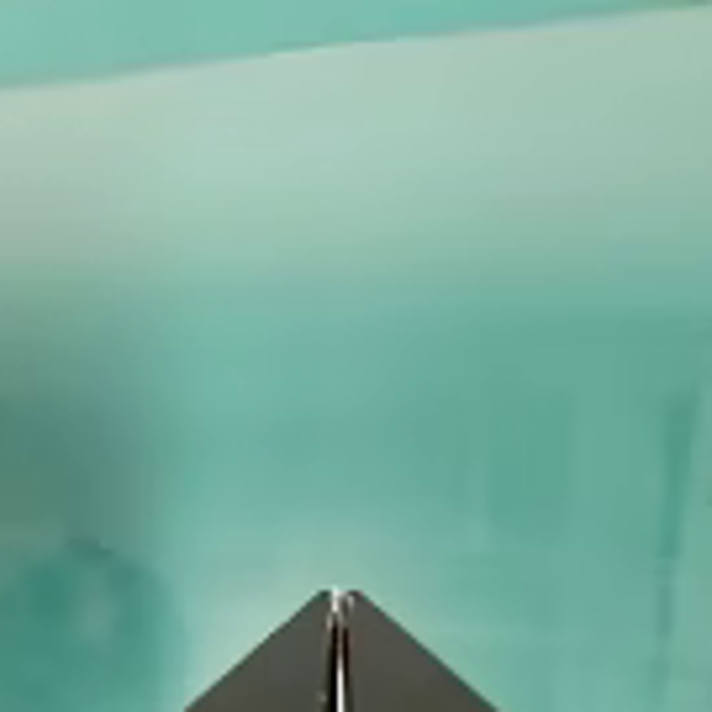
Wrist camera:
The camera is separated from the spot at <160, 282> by 64.0 centimeters.
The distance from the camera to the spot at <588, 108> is 61.0 centimeters.
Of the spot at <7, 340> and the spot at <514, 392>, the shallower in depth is the spot at <514, 392>.
